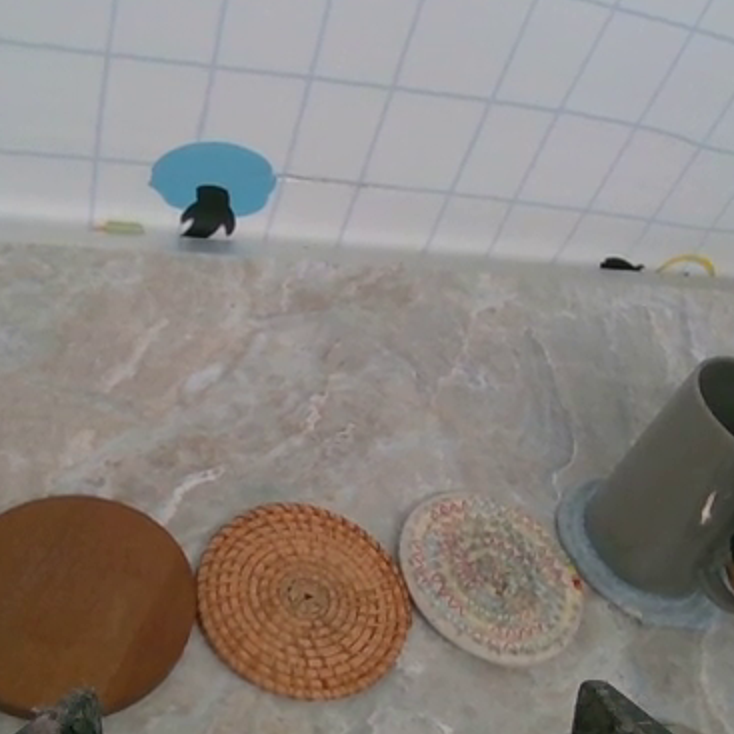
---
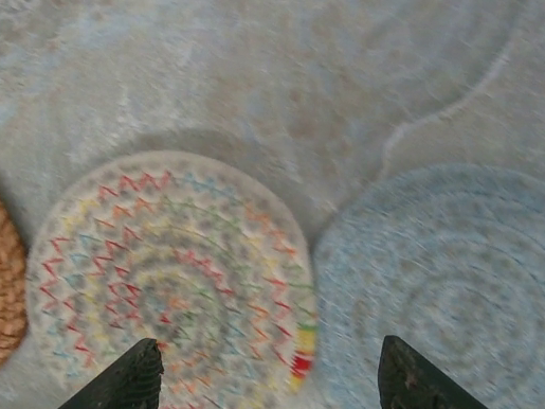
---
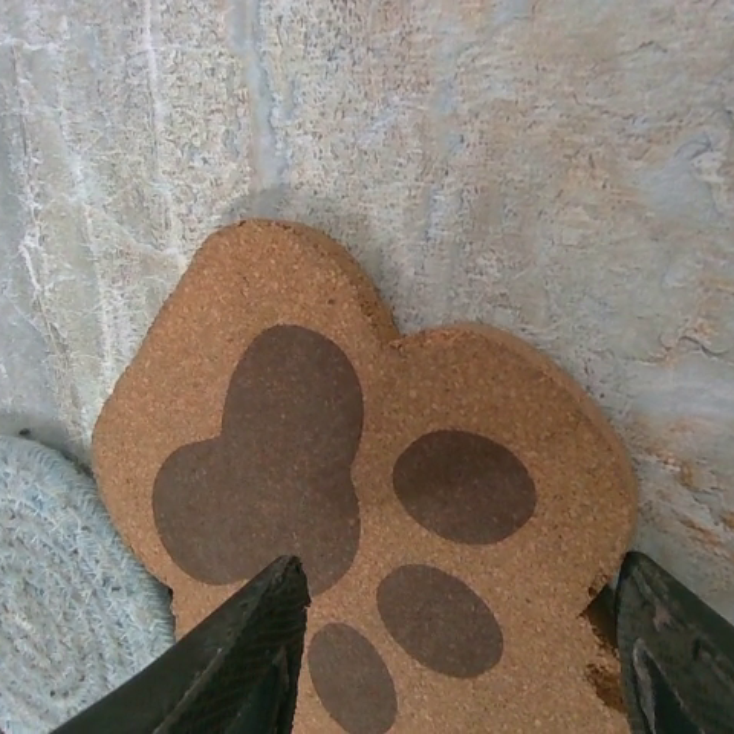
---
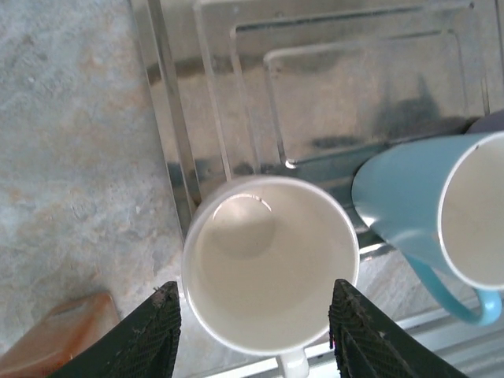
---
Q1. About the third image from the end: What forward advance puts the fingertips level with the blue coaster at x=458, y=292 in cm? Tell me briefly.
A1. About 3.9 cm along the axis.

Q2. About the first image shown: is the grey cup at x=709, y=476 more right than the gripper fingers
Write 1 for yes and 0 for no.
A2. 1

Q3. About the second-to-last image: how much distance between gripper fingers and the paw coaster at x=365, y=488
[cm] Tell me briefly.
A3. The fingertips are 2.4 cm from the paw coaster at x=365, y=488.

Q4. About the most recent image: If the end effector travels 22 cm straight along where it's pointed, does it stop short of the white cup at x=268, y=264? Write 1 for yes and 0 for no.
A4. 0

